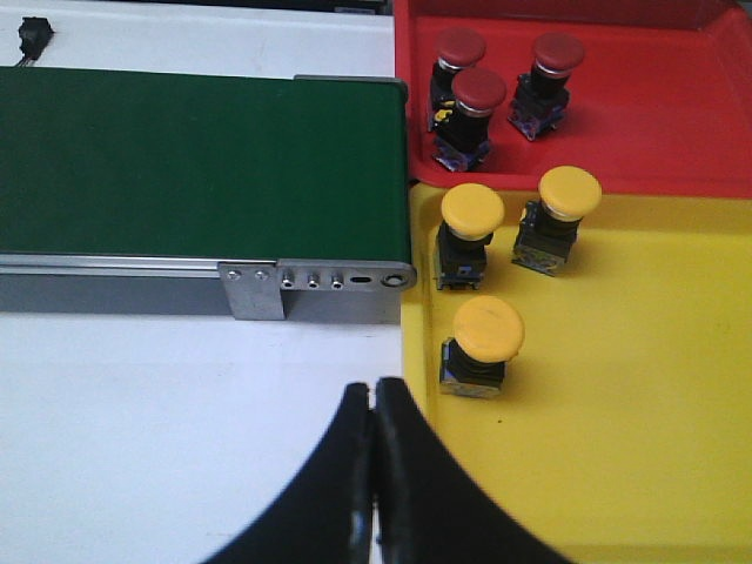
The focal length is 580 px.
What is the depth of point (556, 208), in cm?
34.9
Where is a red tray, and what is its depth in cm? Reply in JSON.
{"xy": [656, 122], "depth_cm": 49.3}
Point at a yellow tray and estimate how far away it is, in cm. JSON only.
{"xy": [612, 443], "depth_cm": 34.8}
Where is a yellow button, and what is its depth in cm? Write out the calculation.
Pixel: (489, 328)
Endpoints: (454, 329), (523, 329)
Span in pixels = 523 - 454 = 69 px
Real span ≈ 3.6 cm
Depth = focal length × real span / span in pixels = 580 × 3.6 / 69 = 30.3 cm
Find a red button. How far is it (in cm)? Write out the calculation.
Pixel: (461, 46)
Endpoints: (436, 47), (484, 47)
Span in pixels = 484 - 436 = 48 px
Real span ≈ 3.4 cm
Depth = focal length × real span / span in pixels = 580 × 3.4 / 48 = 41.1 cm
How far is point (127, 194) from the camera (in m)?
0.343
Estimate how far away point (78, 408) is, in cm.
34.7
